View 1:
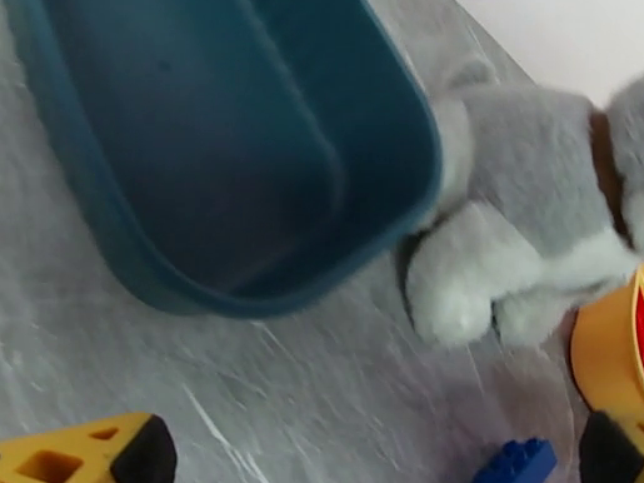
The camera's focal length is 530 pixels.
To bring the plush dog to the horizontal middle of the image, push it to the left.
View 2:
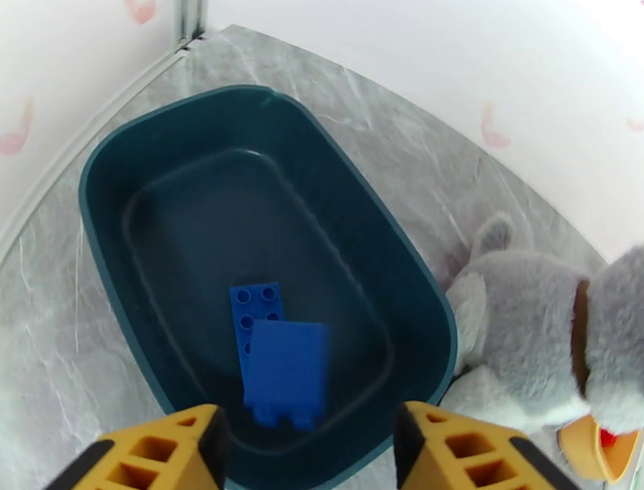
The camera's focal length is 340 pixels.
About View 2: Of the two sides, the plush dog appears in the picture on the right.
